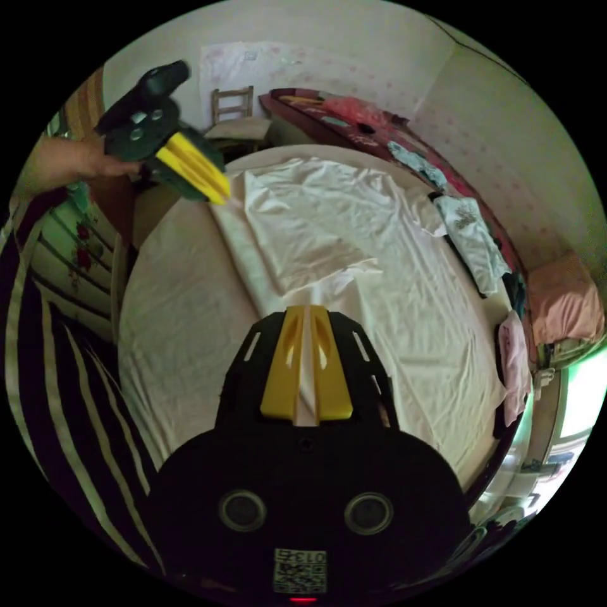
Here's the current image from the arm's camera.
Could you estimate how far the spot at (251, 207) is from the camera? 26.3 centimetres.
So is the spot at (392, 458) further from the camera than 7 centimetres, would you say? No.
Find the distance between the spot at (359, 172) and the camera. 37.5 centimetres.
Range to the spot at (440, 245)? 36.0 centimetres.
